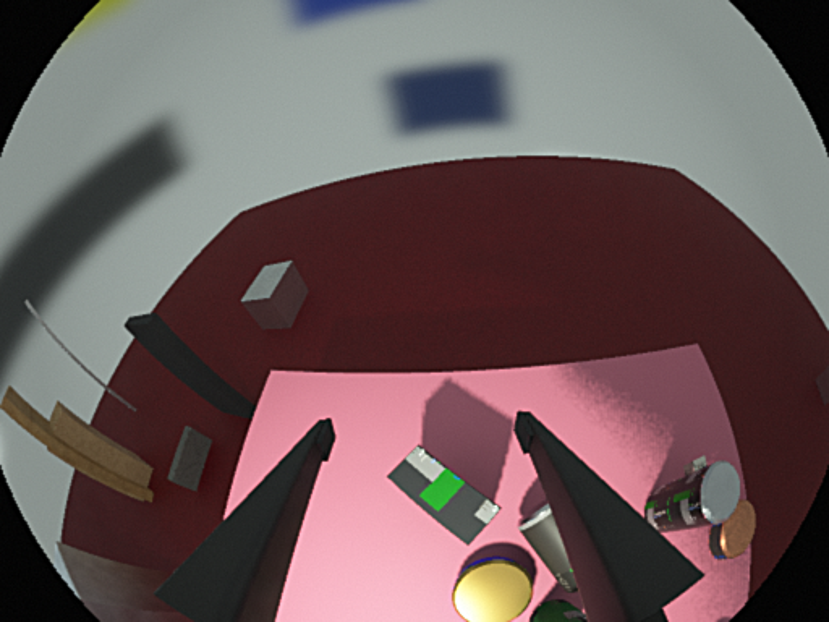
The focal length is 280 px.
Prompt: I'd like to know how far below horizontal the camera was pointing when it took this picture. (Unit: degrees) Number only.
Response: 45

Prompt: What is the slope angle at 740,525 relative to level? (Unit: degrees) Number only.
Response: 0

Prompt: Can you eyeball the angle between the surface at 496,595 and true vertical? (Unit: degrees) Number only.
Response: 90

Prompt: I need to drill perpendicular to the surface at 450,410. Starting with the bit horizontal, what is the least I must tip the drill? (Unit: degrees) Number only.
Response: 90

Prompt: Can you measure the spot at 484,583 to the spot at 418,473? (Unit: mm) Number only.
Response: 161

